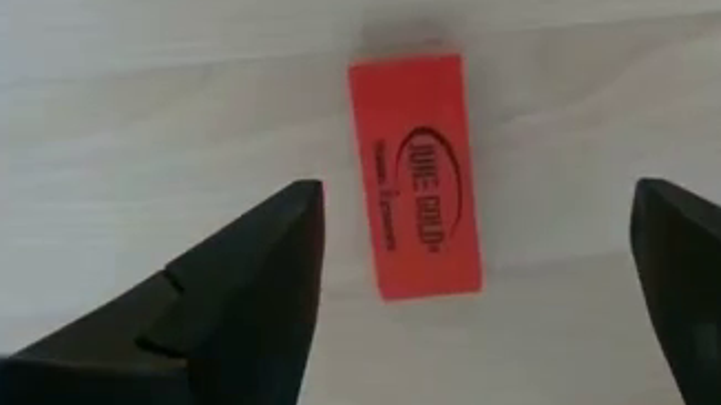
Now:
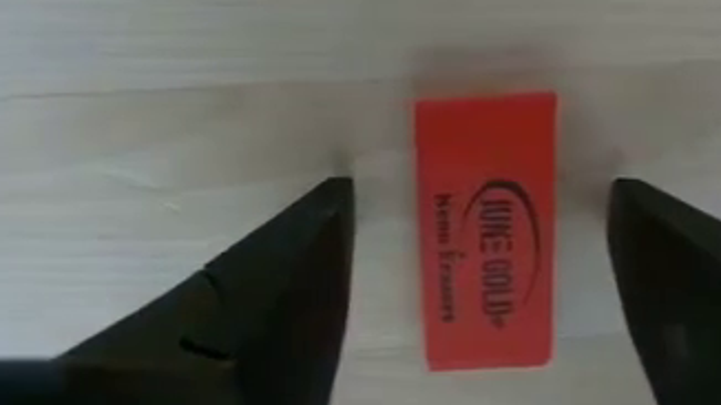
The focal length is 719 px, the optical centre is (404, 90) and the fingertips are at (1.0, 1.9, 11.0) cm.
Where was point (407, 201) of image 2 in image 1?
[350, 153]
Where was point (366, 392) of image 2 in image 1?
[333, 322]
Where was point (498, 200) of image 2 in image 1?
[423, 145]
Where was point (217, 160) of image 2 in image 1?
[192, 127]
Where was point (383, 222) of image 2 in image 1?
[333, 173]
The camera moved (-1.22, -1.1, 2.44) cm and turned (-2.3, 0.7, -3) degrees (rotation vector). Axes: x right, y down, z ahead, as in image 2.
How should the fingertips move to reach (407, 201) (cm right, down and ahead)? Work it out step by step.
Same point in image 1: (350, 153)
Lens distortion: small
Without the rotation = (350, 153) rotated by (2.3, -0.7, 3) degrees = (339, 121)
Shift in y = 121 - 201 = -80 px
Pixels from centre = 121 - 90 = 31 px
Depth = (focal length * move down - pixels from centre * move ahead) / shift = (719 * (-1.1) - 31 * 2.44) / (-80) = (-790.9 - 75.64) / (-80) = -866.54 / (-80) = 10.8 cm
Right of the camera = (x - centre x) * depth / focal length = (407 - 404) * 10.8 / 719 = 0.0 cm
Down from the camera = (y - centre y) * depth / focal length = (201 - 90) * 10.8 / 719 = 1.7 cm
From the fingertips = (right, down, depth) - fingertips = (0.0, 1.7, 10.8) - (1.0, 1.9, 11.0) = (-1.0, -0.2, -0.2) cm
Between the fingers? yes
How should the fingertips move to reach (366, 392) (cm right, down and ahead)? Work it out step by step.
Same point in image 1: (333, 322)
Lens distortion: small
Without the rotation = (333, 322) rotated by (2.3, -0.7, 3) degrees = (314, 287)
Shift in y = 287 - 392 = -105 px
Pixels from centre = 287 - 90 = 197 px
Depth = (focal length * move down - pixels from centre * move ahead) / shift = (719 * (-1.1) - 197 * 2.44) / (-105) = (-790.9 - 480.68) / (-105) = -1271.58 / (-105) = 12.1 cm
Right of the camera = (x - centre x) * depth / focal length = (366 - 404) * 12.1 / 719 = -0.6 cm
Down from the camera = (y - centre y) * depth / focal length = (392 - 90) * 12.1 / 719 = 5.1 cm
From the fingertips = (right, down, depth) - fingertips = (-0.6, 5.1, 12.1) - (1.0, 1.9, 11.0) = (-1.6, 3.2, 1.1) cm
Between the fingers? no
